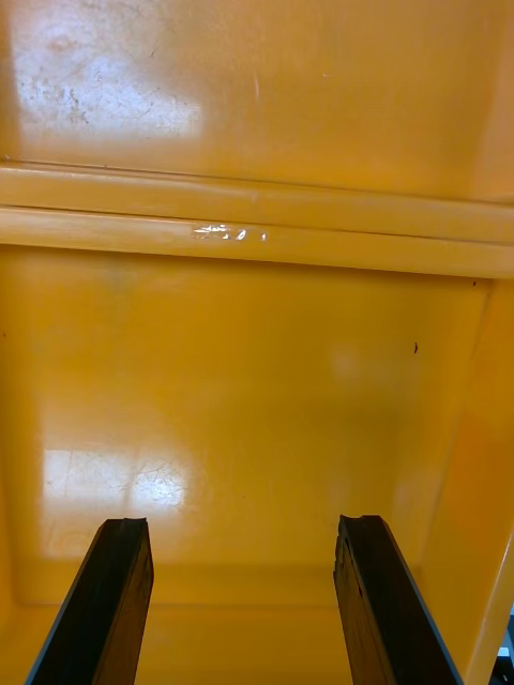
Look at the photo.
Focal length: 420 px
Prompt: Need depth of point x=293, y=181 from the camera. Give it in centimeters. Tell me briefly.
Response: Relative to the camera, point x=293, y=181 sits at a depth of 23.0 cm.

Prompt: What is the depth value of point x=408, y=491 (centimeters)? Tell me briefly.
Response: From the viewpoint of this photo, point x=408, y=491 is 29.5 cm away.

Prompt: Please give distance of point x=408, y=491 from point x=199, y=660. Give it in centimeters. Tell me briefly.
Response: Going straight from point x=408, y=491 to point x=199, y=660 covers 18.5 cm.

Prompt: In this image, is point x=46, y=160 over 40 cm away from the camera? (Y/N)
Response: N

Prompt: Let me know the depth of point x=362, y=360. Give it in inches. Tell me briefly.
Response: Point x=362, y=360 is at a depth of 10.4 in.

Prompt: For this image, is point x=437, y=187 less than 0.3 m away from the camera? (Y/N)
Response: Y

